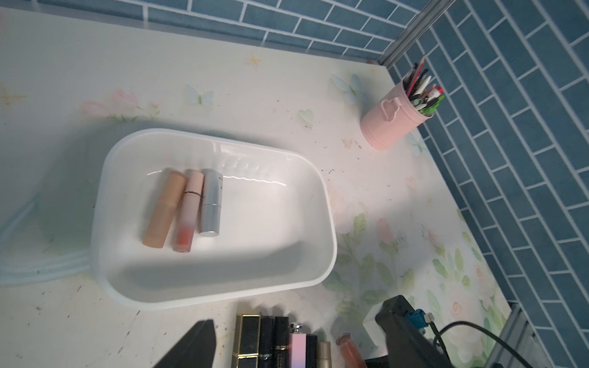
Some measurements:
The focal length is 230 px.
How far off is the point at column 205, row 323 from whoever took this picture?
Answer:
3.5 in
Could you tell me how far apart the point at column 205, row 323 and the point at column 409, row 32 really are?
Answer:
31.8 in
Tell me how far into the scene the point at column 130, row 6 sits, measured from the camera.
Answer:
14.4 in
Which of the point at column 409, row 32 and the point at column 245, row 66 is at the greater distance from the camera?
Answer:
the point at column 409, row 32
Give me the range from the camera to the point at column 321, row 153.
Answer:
17.1 in
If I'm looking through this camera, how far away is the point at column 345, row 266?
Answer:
14.5 in
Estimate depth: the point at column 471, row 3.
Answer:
22.1 in
